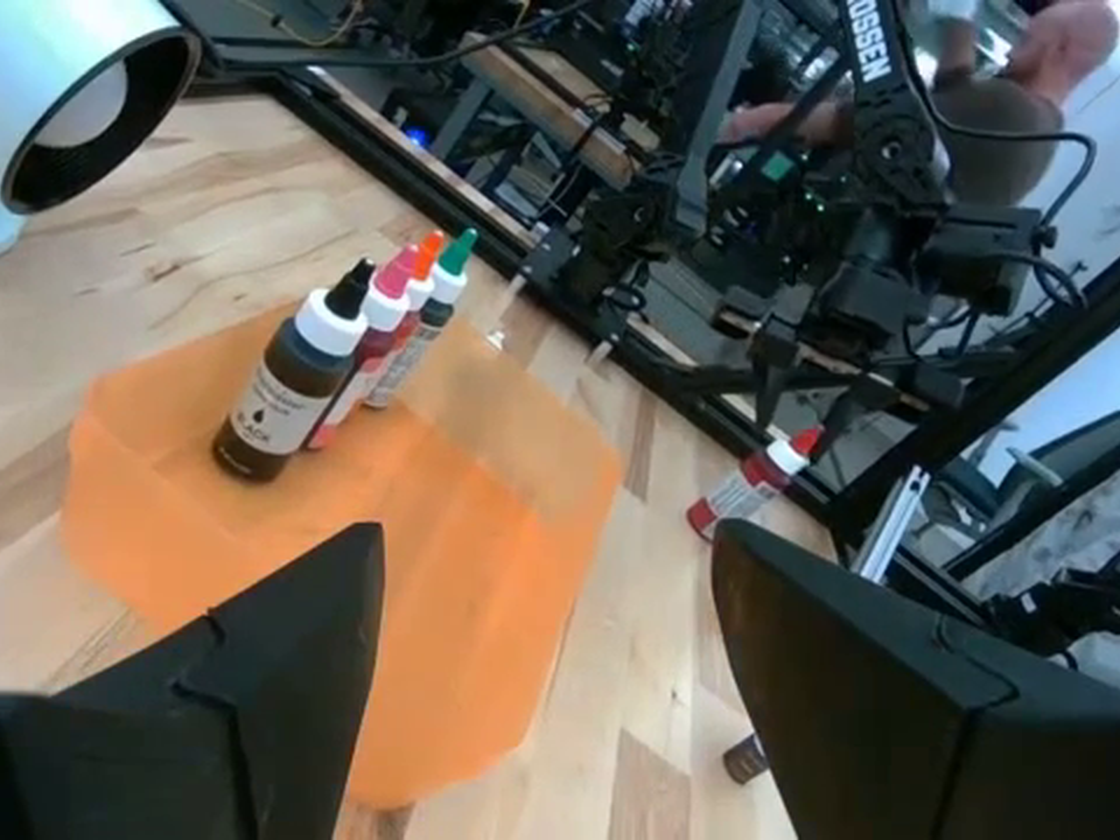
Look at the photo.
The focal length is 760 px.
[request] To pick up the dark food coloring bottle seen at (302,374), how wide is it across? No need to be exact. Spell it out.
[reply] Three centimetres
